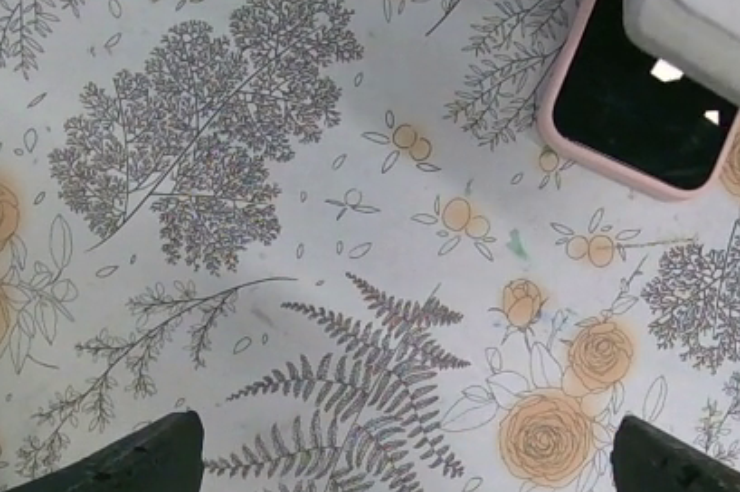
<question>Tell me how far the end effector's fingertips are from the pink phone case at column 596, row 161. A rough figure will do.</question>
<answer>around 173 millimeters</answer>
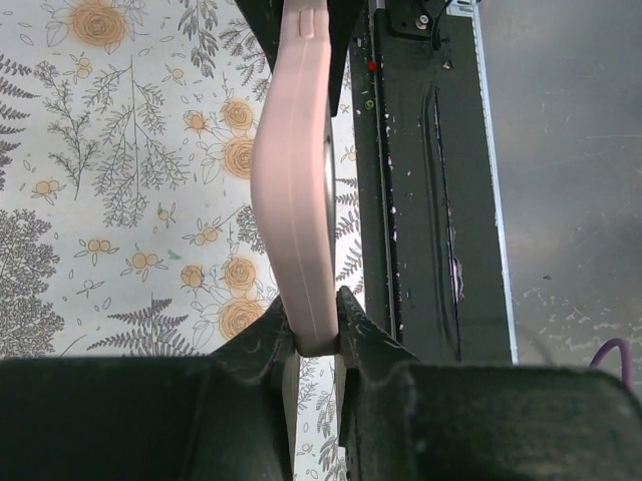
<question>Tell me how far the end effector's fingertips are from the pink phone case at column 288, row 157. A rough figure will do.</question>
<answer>around 88 millimeters</answer>
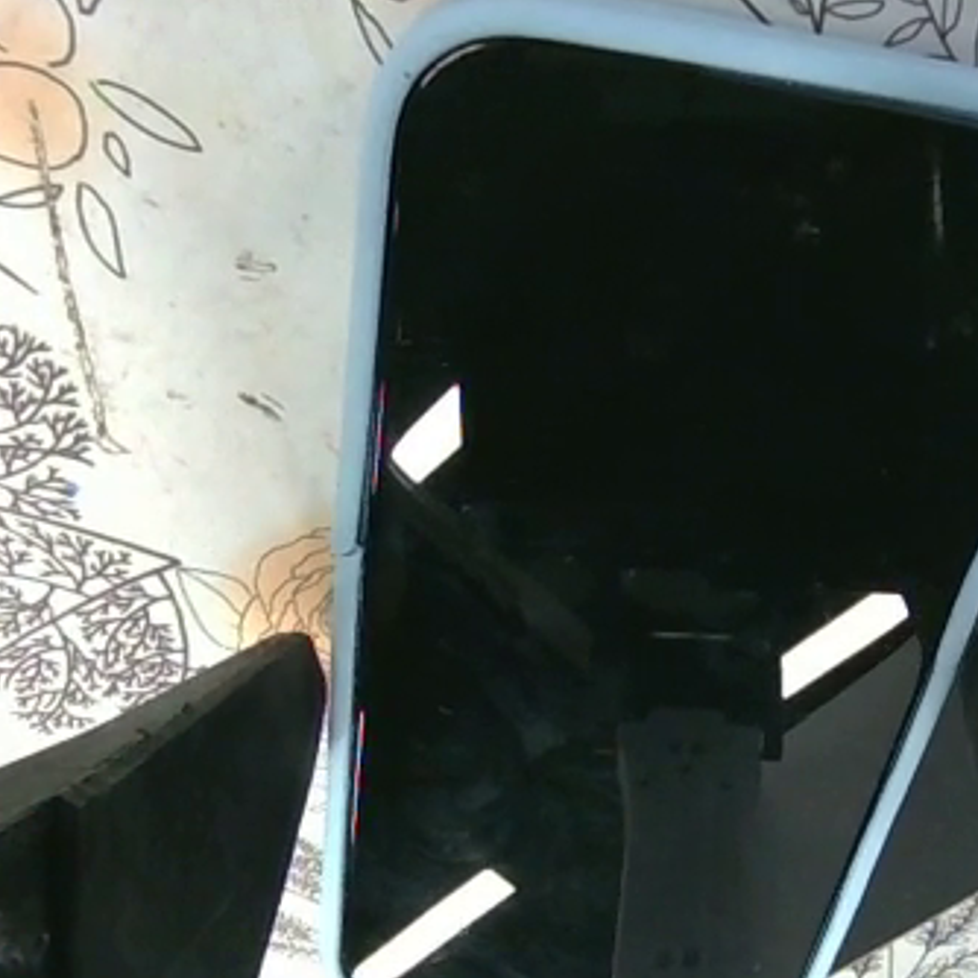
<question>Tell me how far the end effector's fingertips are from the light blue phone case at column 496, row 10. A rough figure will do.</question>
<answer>around 80 millimeters</answer>
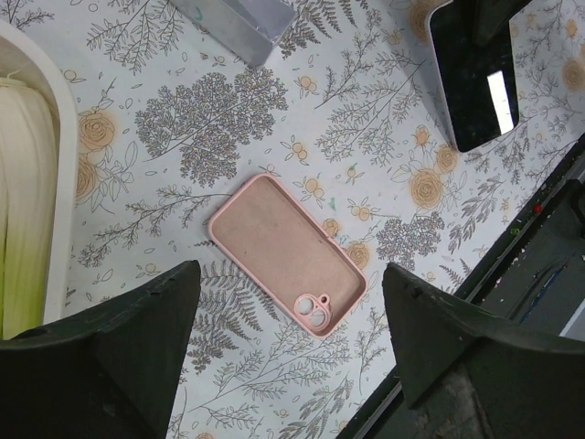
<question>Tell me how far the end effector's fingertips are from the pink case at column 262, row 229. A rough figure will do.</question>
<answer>around 167 millimeters</answer>
